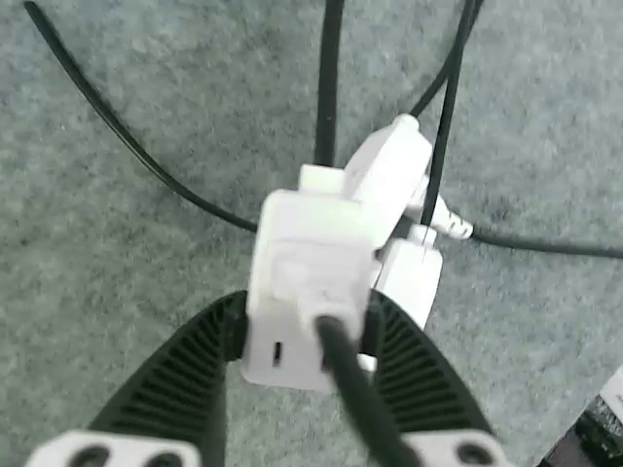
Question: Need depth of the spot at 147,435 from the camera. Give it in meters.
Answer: 0.076 m.

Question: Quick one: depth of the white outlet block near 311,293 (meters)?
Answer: 0.108 m.

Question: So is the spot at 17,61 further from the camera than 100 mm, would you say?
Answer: Yes.

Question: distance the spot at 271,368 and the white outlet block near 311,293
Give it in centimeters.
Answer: 2.4 cm.

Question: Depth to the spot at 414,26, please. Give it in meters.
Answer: 0.204 m.

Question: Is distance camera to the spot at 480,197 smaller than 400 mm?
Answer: Yes.

